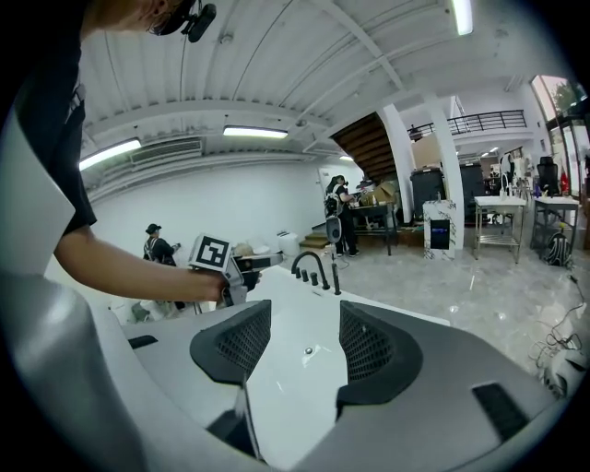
Work out how far the spot at pixel (253, 149) is from the camera's viewpoint. Answer in a sentence.
It's about 10.4 feet away.
distance from camera to the spot at pixel (344, 166)? Answer in a sentence.
The depth is 18.1 feet.
How far is the spot at pixel (383, 225) from me, looking through this camera? Answer in a sentence.
It's about 8.8 feet away.
Assess if the spot at pixel (396, 198) is at a larger distance from the camera than the spot at pixel (178, 293).
yep
